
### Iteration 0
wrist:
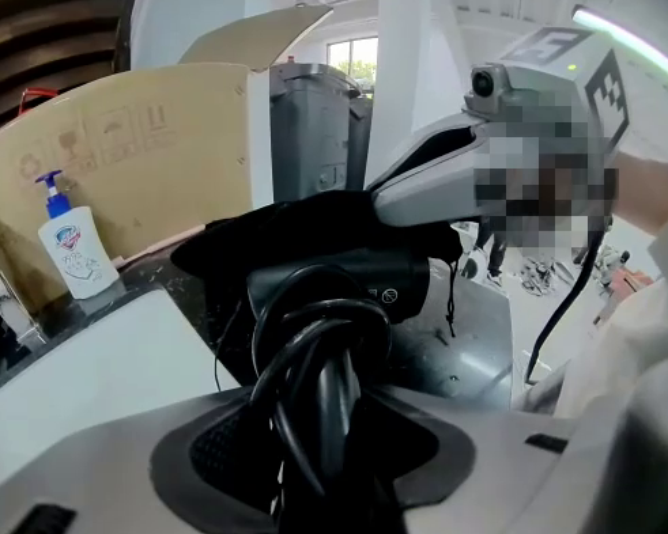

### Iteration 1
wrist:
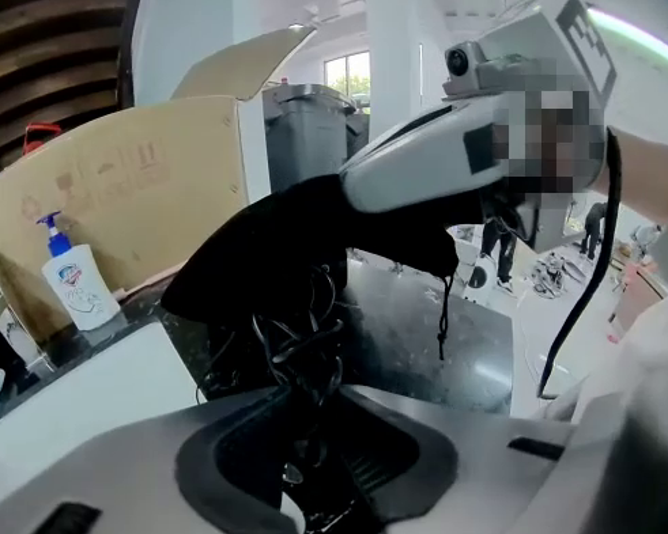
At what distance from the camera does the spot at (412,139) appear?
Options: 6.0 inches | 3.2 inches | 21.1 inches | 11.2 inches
3.2 inches

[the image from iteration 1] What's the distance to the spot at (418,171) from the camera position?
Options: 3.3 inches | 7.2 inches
3.3 inches

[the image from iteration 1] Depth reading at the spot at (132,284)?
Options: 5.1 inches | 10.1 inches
10.1 inches

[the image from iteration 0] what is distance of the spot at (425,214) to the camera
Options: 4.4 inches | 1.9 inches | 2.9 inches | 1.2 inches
4.4 inches

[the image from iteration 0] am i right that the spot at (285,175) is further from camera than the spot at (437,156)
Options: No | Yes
Yes

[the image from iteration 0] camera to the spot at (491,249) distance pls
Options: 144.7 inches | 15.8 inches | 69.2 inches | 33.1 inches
69.2 inches

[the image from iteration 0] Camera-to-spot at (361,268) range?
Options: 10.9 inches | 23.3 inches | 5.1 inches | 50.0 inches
5.1 inches

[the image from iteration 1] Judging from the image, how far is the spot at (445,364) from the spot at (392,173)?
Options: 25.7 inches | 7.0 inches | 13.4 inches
7.0 inches

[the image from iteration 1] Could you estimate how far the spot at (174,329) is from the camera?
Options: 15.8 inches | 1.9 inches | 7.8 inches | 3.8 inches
7.8 inches

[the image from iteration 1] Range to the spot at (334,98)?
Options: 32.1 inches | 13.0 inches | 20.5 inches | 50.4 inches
32.1 inches

